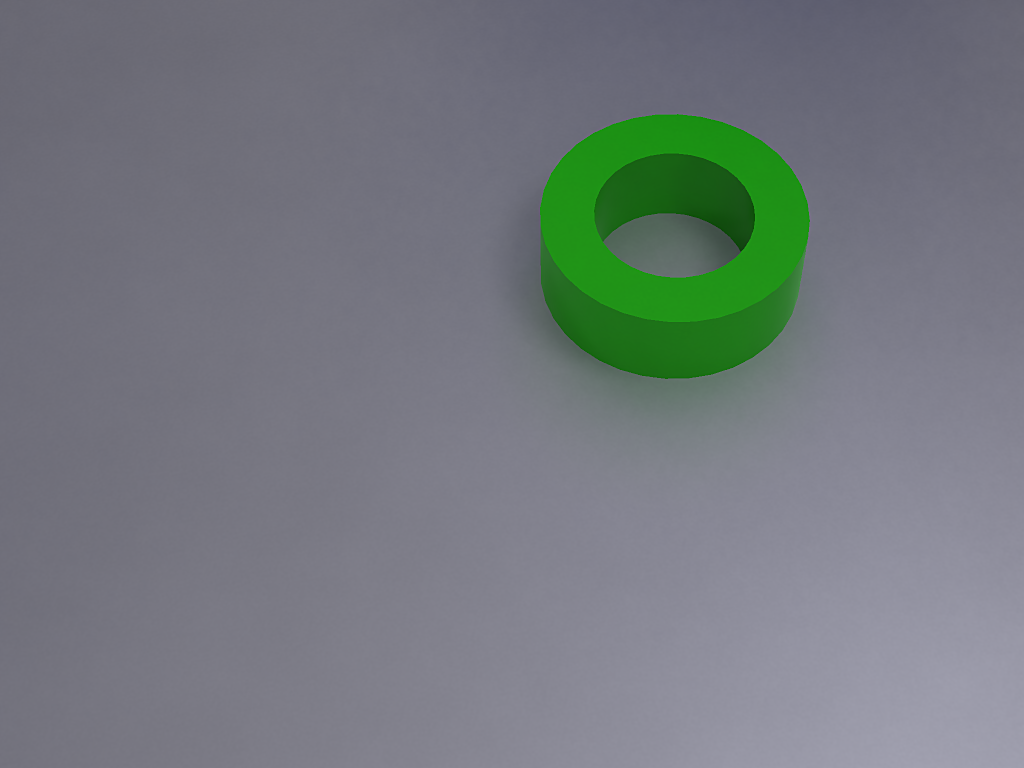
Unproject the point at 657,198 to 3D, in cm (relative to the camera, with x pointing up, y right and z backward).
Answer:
(3.9, 3.1, -40.0)

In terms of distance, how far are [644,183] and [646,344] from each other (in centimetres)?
4.1

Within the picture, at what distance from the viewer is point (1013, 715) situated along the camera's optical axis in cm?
33.8

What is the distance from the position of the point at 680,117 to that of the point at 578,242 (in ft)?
0.129

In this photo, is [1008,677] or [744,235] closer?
[1008,677]

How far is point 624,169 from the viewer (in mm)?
388

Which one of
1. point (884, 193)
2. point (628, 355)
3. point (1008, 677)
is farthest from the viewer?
point (884, 193)

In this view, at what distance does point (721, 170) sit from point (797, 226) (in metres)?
0.021

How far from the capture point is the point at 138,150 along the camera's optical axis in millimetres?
417

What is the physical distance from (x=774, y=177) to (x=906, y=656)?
101mm

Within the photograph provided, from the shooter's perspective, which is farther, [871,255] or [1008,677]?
[871,255]

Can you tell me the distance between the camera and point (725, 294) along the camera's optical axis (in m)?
0.368

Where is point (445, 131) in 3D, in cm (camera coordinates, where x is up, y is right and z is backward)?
(5.5, -1.5, -41.9)

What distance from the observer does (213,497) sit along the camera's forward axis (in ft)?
1.202

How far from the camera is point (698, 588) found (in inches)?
13.91

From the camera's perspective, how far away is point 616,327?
37.1 centimetres

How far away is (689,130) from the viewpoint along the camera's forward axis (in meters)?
0.392

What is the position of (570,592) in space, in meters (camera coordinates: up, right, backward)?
(-0.039, 0.011, -0.353)

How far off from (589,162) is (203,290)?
84 millimetres

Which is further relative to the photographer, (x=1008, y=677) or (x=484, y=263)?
(x=484, y=263)

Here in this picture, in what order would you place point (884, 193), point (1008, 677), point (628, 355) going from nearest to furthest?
point (1008, 677), point (628, 355), point (884, 193)

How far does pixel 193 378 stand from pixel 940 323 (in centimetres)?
15.1

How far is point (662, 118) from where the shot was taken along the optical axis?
1.293ft
